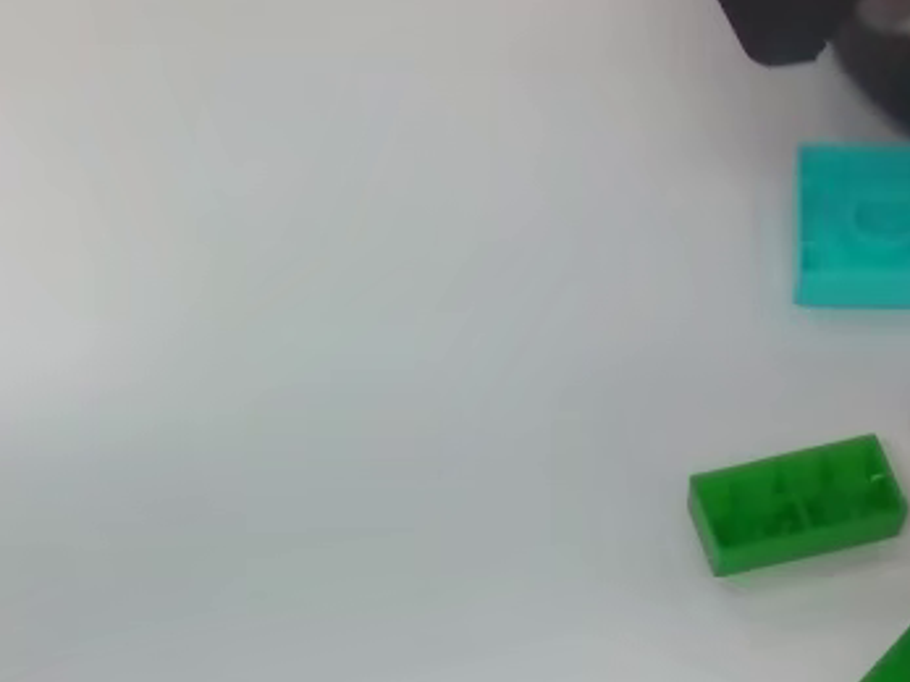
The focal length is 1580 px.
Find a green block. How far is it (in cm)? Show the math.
Location: (798, 507)
Edges: (697, 528), (896, 483)
Size in the image = √((896 − 697)² + (528 − 483)²) = 204 px
Real size ≈ 3.3 cm
Depth = focal length × real size / size in the image = 1580 × 3.3 / 204 = 25.6 cm
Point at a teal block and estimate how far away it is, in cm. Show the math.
Location: (892, 221)
Edges: (889, 145), (889, 308)
Size in the image = 308 − 145 = 163 px
Real size ≈ 3.2 cm
Depth = focal length × real size / size in the image = 1580 × 3.2 / 163 = 31.0 cm
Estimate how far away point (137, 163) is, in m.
0.343
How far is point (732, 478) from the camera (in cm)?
27.3
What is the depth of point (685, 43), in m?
0.334
